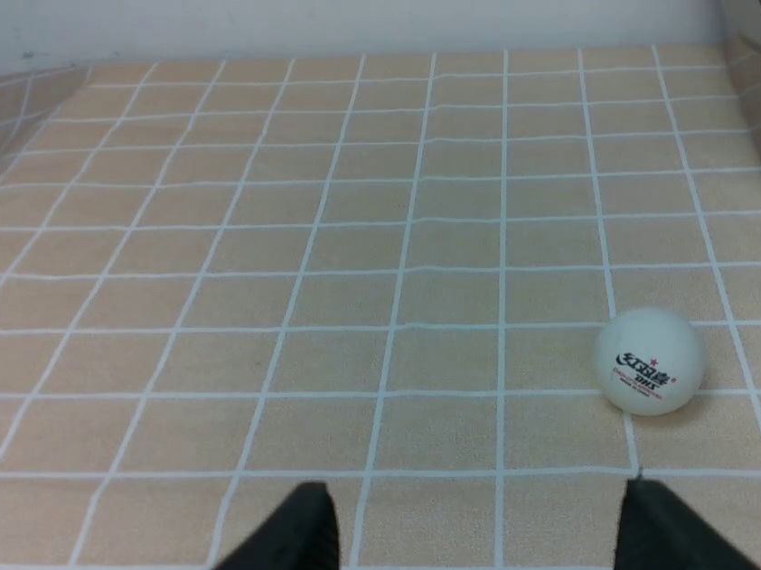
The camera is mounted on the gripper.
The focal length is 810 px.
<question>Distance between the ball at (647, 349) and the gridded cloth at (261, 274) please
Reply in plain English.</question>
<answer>Roughly 183 millimetres.</answer>
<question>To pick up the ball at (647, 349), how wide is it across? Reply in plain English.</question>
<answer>39 millimetres</answer>
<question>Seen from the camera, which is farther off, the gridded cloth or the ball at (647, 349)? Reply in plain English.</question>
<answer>The farther one is the gridded cloth.</answer>
